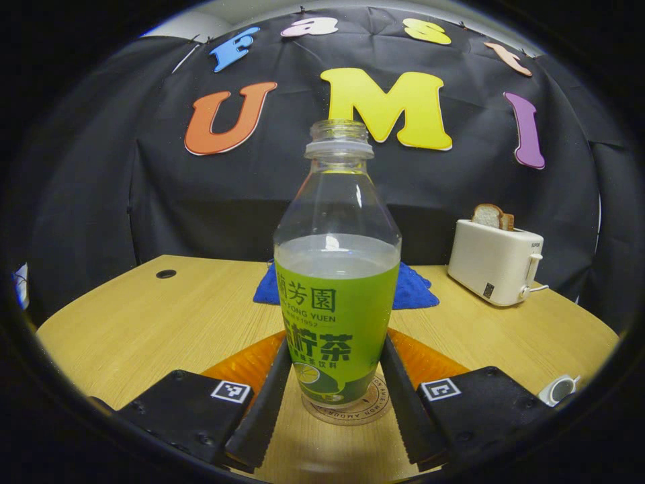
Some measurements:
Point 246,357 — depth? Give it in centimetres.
9.8 centimeters
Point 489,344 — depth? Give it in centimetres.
18.8 centimeters
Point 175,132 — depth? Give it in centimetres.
46.0 centimeters
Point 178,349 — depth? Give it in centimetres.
18.3 centimeters
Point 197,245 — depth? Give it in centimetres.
53.2 centimeters
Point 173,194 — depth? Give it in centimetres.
49.6 centimeters
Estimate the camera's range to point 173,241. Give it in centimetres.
53.6 centimeters
